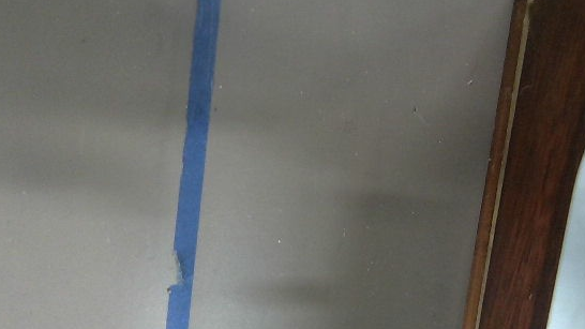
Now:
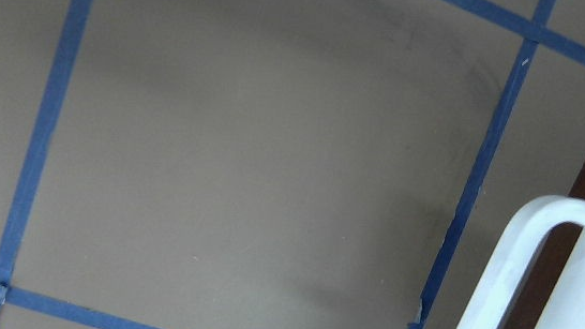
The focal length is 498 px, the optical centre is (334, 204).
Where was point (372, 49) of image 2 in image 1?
out of view
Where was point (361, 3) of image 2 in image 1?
out of view
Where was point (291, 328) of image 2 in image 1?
out of view
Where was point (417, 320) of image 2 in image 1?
[177, 280]
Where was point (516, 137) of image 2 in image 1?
[243, 2]
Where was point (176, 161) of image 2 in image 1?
out of view
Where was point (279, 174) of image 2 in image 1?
out of view
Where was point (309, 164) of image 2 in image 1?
out of view
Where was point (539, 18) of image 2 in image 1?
out of view
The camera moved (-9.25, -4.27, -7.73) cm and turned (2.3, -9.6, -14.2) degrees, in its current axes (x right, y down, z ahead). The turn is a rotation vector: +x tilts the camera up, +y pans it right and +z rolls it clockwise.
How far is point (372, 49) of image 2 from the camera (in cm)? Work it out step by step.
In image 1: out of view, so can't triangulate
Depth by eye ≈ 27.9 cm
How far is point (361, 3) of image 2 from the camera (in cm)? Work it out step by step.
In image 1: out of view, so can't triangulate
Depth by eye ≈ 27.3 cm
